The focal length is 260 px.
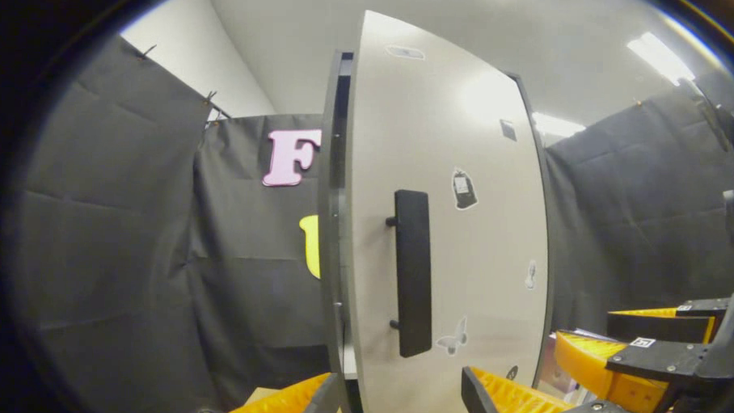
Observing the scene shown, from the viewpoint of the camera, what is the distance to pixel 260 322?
32.83 inches

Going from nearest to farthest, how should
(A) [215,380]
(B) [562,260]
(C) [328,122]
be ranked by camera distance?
(C) [328,122] < (A) [215,380] < (B) [562,260]

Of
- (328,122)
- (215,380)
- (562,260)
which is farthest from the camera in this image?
(562,260)

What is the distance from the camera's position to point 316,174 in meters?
1.12

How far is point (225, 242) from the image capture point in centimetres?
91.7

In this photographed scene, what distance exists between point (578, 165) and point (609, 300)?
30.68 inches

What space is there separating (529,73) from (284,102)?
8.748 ft

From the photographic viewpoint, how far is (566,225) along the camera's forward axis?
954 millimetres

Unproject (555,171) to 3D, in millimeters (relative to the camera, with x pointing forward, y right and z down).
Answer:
(1093, 977, -249)

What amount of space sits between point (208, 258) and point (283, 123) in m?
0.79

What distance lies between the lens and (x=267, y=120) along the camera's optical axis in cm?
120.2

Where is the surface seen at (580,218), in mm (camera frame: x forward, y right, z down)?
(915, 999, 25)

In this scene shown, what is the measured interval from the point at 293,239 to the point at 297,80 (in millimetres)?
2279

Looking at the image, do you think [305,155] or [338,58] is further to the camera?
[305,155]

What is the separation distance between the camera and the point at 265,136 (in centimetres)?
115.9

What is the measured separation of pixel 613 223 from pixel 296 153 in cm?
152.0

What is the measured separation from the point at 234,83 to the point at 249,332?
2.11 m

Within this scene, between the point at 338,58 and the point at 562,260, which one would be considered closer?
the point at 338,58

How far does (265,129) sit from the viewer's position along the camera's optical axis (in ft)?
3.86

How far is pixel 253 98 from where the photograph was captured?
2193mm

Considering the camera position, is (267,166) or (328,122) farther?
(267,166)

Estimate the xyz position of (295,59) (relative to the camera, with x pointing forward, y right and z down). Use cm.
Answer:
(210.2, -74.7, -166.5)

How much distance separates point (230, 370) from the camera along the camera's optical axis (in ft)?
2.44
